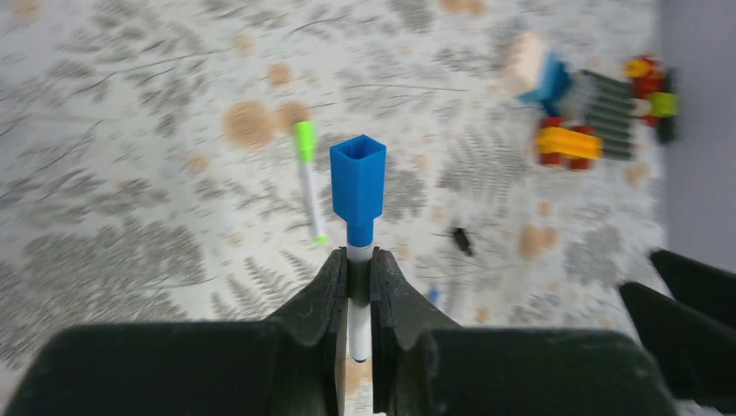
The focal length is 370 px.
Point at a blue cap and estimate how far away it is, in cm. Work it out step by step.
Position in the image: (358, 153)
Opposite edges: (358, 136), (358, 246)
Size in pixels = 246 - 136 = 110 px
True size ≈ 3.6 cm
Distance = focal length × true size / size in pixels = 370 × 3.6 / 110 = 12.1 cm
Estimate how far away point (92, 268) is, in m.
0.254
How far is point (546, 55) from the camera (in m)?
0.464
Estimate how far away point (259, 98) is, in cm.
31.7
